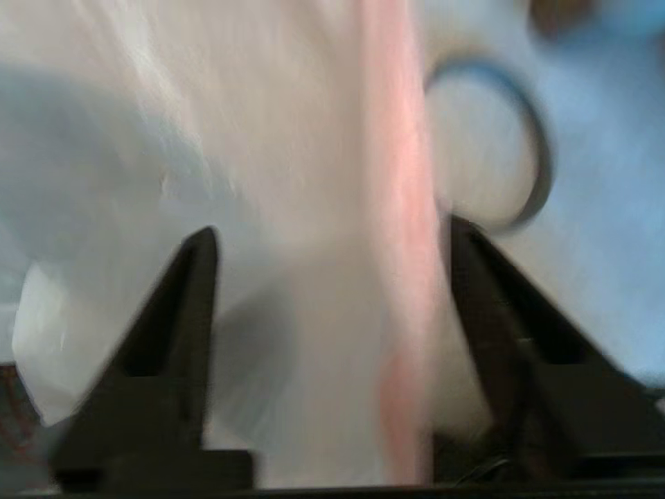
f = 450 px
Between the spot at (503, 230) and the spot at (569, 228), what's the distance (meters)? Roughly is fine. 0.13
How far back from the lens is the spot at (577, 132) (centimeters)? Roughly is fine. 78
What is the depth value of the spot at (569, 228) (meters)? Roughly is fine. 0.74
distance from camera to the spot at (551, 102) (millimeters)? 770
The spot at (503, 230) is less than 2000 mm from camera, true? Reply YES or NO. YES
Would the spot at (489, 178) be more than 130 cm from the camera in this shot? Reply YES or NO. NO
